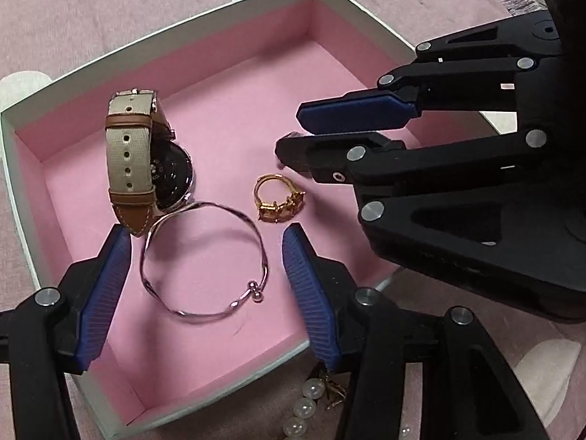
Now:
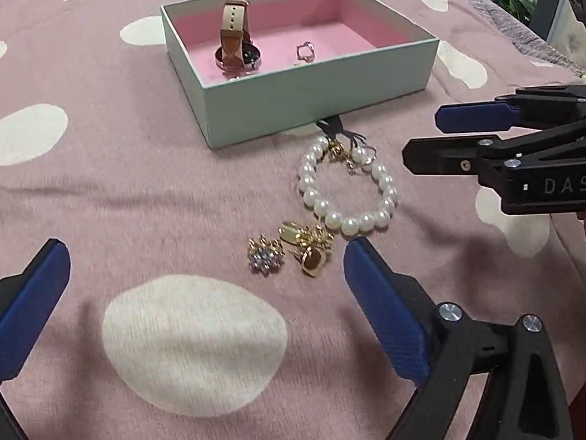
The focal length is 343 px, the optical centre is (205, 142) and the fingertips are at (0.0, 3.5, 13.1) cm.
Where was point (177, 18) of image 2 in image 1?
[25, 123]
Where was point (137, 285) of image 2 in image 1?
out of view
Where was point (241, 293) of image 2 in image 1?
out of view
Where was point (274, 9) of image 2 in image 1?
[211, 48]
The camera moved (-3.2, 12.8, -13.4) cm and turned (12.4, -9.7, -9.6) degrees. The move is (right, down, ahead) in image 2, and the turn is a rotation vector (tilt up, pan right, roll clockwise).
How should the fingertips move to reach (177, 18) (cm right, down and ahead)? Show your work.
In image 1: (25, 123)
Lens distortion: significant, but it mostly cancels in the depth
Without the rotation = (25, 123) rotated by (-12.4, 9.7, 9.6) degrees = (92, 173)
Disparity in y = 173 − 18 = 155 px
Pixels from centre = 173 − 142 = 31 px
Depth = (focal length × move down − pixels from centre × move ahead) / disparity = (343 × 12.8 − 31 × (-13.4)) / 155 = (4390.4 − (-415.4)) / 155 = 4805.8 / 155 = 31.0 cm
Right of the camera ≈ -2.7 cm
Down from the camera ≈ -11.8 cm
From the fingertips = (right, down, depth) − fingertips = (-2.7, -11.8, 31.0) − (0.0, 3.5, 13.1) = (-2.7, -15.3, 17.9) cm
Between the fingers? no
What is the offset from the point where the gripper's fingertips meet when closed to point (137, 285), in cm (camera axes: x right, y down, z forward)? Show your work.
In image 1: out of view, so can't triangulate
Depth ≈ 13.8 cm
Right of the camera ≈ -2.9 cm
Down from the camera ≈ 6.2 cm
From the fingertips = (right, down, depth) − fingertips = (-2.9, 6.2, 13.8) − (0.0, 3.5, 13.1) = (-2.9, 2.7, 0.7) cm
Between the fingers? no
